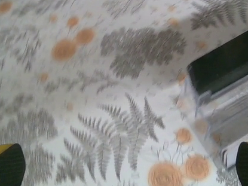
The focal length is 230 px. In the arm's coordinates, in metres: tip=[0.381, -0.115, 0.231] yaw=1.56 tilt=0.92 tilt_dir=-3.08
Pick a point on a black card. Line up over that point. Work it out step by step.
Black card: at (229, 64)
Where the gripper would land: (147, 175)
Error right in the picture ≈ 0.086 m
Error up in the picture ≈ 0.092 m
Picture right, in the arm's axes = (cos(yaw), sin(yaw)) = (cos(1.56), sin(1.56)) = (0.011, 1.000)
Picture up, in the arm's axes = (-sin(yaw), cos(yaw)) = (-1.000, 0.011)
Move = error right × picture right + error up × picture up = 0.086 × (0.011, 1.000) + 0.092 × (-1.000, 0.011) = (-0.091, 0.087) m
New position = tip + move = (0.381, -0.115) + (-0.091, 0.087) = (0.290, -0.028) m
Distance to move = √((-0.091)² + 0.087²) = 0.126 m
Lined up before moving (within 0.02 m)? 0.126 ≥ 0.02, so no
